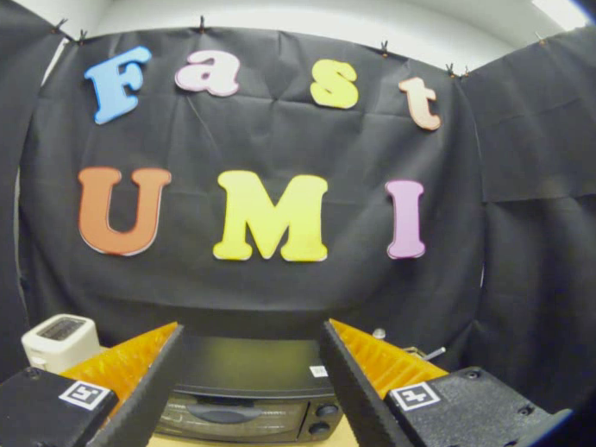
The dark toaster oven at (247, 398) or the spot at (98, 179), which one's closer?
The dark toaster oven at (247, 398).
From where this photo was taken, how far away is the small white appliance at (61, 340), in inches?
Around 15.1 in.
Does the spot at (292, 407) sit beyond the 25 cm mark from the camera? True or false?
True.
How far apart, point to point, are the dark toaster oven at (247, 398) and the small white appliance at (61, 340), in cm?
Around 42.0 cm.
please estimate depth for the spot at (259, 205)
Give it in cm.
Around 83.3 cm.
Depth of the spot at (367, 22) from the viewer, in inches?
Around 43.5 in.
